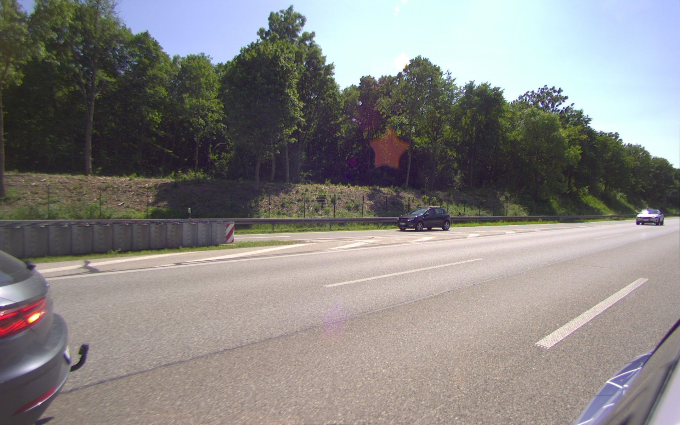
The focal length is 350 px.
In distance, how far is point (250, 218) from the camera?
789 inches

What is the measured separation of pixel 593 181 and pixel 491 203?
3103 centimetres

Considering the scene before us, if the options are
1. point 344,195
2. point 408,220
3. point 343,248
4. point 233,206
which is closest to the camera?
point 343,248

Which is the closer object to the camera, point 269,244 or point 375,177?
point 269,244

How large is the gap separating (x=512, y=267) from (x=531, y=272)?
0.70 meters

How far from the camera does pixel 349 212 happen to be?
93.7ft

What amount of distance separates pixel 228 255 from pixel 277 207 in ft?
54.7

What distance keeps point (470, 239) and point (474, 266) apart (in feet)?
27.9

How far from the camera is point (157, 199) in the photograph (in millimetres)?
24924

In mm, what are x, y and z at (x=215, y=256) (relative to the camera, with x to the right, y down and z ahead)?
(-3563, 1358, 10398)

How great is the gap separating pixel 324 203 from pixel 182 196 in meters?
10.9

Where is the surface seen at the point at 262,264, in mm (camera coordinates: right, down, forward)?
(-1840, 1363, 8878)

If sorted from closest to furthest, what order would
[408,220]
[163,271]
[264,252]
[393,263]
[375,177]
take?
[163,271] → [393,263] → [264,252] → [408,220] → [375,177]

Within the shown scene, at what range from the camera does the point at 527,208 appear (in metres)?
44.8

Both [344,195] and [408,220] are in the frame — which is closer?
[408,220]

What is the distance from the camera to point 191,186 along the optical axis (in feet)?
90.0

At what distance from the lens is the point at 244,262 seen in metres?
9.33

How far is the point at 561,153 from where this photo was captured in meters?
46.4

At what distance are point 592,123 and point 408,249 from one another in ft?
227

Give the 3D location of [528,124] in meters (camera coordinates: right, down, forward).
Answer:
(27.81, -11.67, 50.66)

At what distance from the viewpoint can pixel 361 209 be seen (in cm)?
3017

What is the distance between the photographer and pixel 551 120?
156 ft

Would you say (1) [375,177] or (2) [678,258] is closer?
(2) [678,258]
